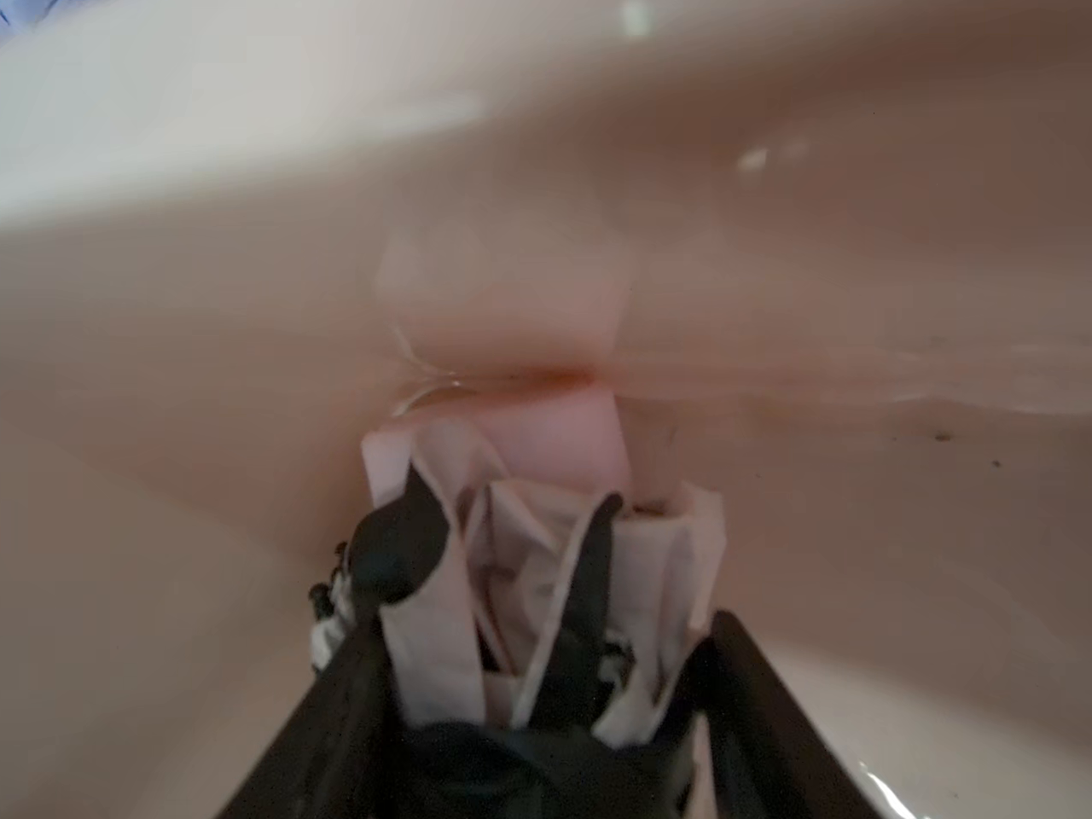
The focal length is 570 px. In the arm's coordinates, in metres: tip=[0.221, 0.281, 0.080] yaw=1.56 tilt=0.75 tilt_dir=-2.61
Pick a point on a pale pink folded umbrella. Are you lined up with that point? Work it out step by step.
Pale pink folded umbrella: pixel (543, 525)
Spot straight below the gripper: (544, 662)
Error right in the picture ≈ 0.004 m
Error up in the picture ≈ 0.022 m
Picture right, in the arm's axes = (cos(yaw), sin(yaw)) = (cos(1.56), sin(1.56)) = (0.011, 1.000)
Picture up, in the arm's axes = (-sin(yaw), cos(yaw)) = (-1.000, 0.011)
Move = error right × picture right + error up × picture up = 0.004 × (0.011, 1.000) + 0.022 × (-1.000, 0.011) = (-0.022, 0.004) m
New position = tip + move = (0.221, 0.281) + (-0.022, 0.004) = (0.199, 0.285) m
Distance to move = √((-0.022)² + 0.004²) = 0.022 m
Lined up (within 0.02 m)? 0.022 ≥ 0.02, so no
